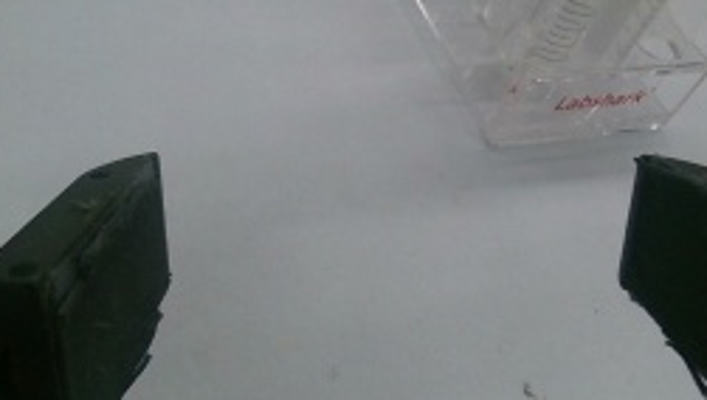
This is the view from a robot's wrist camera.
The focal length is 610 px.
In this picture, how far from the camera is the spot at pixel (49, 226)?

About 2.8 inches from the camera.

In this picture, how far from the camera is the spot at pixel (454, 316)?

About 7.0 inches from the camera.

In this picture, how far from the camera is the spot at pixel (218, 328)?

About 6.5 inches from the camera.

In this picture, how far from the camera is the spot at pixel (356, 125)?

About 8.5 inches from the camera.

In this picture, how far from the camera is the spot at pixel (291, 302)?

About 6.8 inches from the camera.

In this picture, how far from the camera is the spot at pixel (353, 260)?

About 7.2 inches from the camera.

